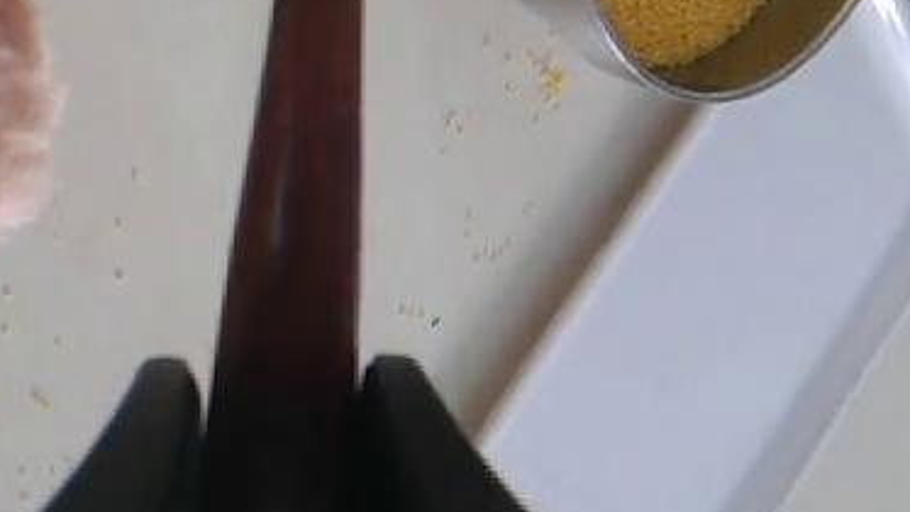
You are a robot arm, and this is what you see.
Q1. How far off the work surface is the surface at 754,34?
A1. roughly 4.9 centimetres

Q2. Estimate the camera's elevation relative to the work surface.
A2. roughly 24.2 centimetres

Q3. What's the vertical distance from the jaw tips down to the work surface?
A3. roughly 15.7 centimetres

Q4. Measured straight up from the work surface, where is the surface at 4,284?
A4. roughly 0.0 centimetres

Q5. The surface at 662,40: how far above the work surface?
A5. roughly 4.6 centimetres

